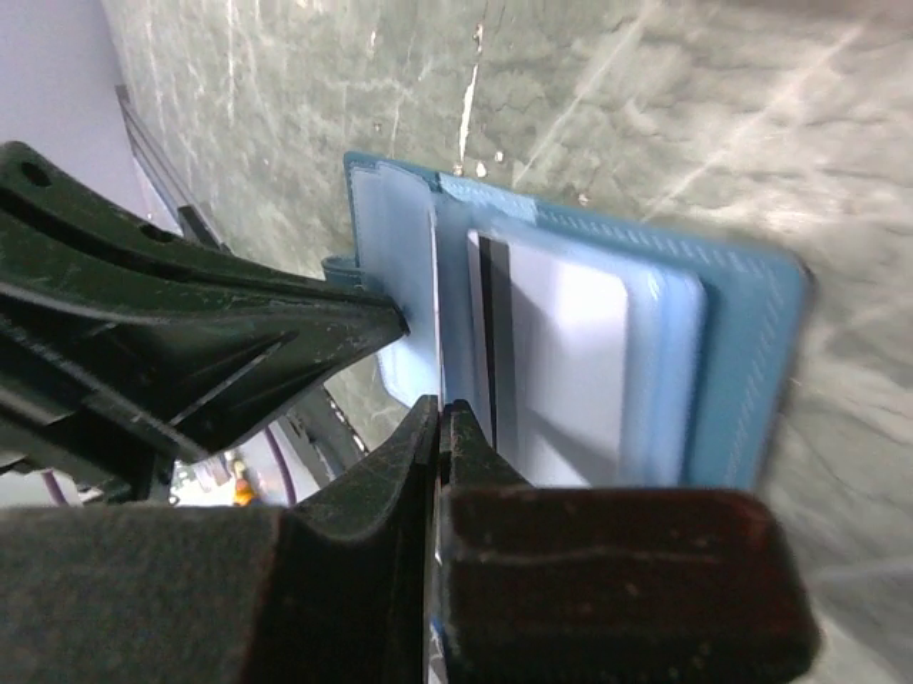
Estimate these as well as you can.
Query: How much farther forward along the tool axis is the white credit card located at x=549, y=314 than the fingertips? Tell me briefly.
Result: Still 8 mm.
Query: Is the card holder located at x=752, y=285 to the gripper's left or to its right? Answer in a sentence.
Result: I'd say right.
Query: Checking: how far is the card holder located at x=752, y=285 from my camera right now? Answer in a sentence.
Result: That's 97 mm.
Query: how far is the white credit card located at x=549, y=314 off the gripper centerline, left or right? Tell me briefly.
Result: Estimate: 23 mm to the right.
